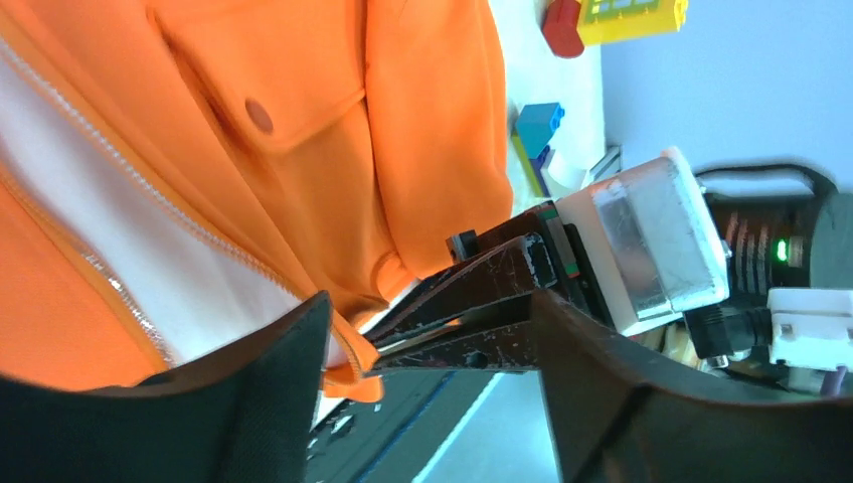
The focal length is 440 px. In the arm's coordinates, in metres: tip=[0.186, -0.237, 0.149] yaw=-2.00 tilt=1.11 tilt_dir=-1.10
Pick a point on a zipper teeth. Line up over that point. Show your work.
Zipper teeth: pixel (27, 70)
Where the gripper would land: (242, 264)
Offset right in the picture: about -0.081 m
Offset up in the picture: about 0.081 m
Picture right, in the arm's axes = (cos(yaw), sin(yaw)) = (cos(-2.00), sin(-2.00)) = (-0.416, -0.909)
Picture up, in the arm's axes = (-sin(yaw), cos(yaw)) = (0.909, -0.416)
Move = offset right * picture right + offset up * picture up = -0.081 * (-0.416, -0.909) + 0.081 * (0.909, -0.416) = (0.107, 0.040) m
Goal = tip + move = (0.186, -0.237) + (0.107, 0.040) = (0.293, -0.197) m
Distance to move = sqrt(0.107^2 + 0.040^2) = 0.114 m
Lined up before the move (within 0.02 m)? 0.114 >= 0.02, so no
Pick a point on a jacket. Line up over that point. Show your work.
Jacket: pixel (252, 143)
Where the gripper would land: (242, 264)
Offset right in the picture: about 0.005 m
Offset up in the picture: about 0.064 m
Picture right, in the arm's axes = (cos(yaw), sin(yaw)) = (cos(-2.00), sin(-2.00)) = (-0.416, -0.909)
Picture up, in the arm's axes = (-sin(yaw), cos(yaw)) = (0.909, -0.416)
Move = offset right * picture right + offset up * picture up = 0.005 * (-0.416, -0.909) + 0.064 * (0.909, -0.416) = (0.056, -0.031) m
Goal = tip + move = (0.186, -0.237) + (0.056, -0.031) = (0.242, -0.268) m
Distance to move = sqrt(0.056^2 + (-0.031)^2) = 0.064 m
Lined up before the move (within 0.02 m)? 0.064 >= 0.02, so no
